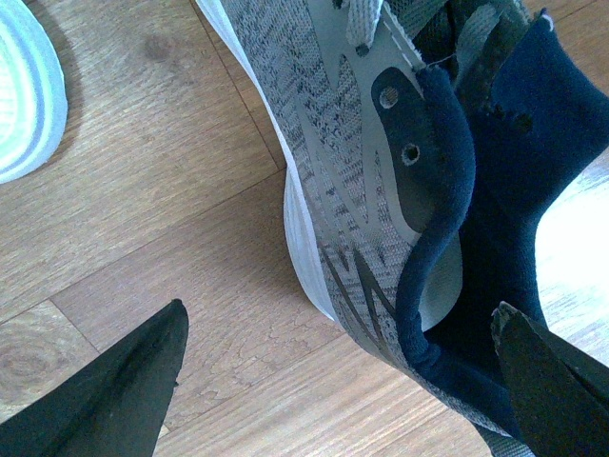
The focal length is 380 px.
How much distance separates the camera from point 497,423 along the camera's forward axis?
102 mm

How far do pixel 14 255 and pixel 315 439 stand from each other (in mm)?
202

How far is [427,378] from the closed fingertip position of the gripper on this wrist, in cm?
3.2

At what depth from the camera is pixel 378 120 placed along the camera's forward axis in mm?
88

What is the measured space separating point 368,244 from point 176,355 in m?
0.057

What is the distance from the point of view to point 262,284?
20.5 centimetres

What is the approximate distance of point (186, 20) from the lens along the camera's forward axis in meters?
0.161

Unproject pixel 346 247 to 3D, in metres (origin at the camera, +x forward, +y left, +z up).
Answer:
(0.117, -0.013, -0.004)

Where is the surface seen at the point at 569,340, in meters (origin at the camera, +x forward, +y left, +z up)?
(0.275, -0.194, -0.078)

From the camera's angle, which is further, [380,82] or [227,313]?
[227,313]

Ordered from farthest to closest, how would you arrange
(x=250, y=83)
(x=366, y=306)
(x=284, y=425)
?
(x=284, y=425), (x=250, y=83), (x=366, y=306)

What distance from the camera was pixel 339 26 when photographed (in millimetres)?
87

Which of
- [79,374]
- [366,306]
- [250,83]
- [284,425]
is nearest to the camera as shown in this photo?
[79,374]

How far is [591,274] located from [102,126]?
31.2cm

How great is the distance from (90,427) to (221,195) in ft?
0.441

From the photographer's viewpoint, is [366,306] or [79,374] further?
[366,306]

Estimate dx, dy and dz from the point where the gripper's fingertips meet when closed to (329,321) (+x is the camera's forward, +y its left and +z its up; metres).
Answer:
(0.120, -0.006, -0.030)

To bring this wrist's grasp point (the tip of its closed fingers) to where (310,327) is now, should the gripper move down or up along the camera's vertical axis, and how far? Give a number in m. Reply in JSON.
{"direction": "down", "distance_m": 0.033}

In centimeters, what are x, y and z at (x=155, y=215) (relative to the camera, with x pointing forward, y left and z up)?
(18.2, 7.1, 0.9)

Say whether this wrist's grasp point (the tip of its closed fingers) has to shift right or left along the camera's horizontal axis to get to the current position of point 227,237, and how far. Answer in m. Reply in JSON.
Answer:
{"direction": "left", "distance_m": 0.048}

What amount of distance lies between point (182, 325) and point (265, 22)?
0.088 m

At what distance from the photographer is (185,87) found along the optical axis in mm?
169

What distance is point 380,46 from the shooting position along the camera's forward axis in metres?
0.082

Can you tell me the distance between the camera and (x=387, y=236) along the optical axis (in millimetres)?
96

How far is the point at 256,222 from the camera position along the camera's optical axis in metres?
0.194

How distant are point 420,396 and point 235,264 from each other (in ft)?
0.525

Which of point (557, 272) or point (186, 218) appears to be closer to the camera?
point (186, 218)
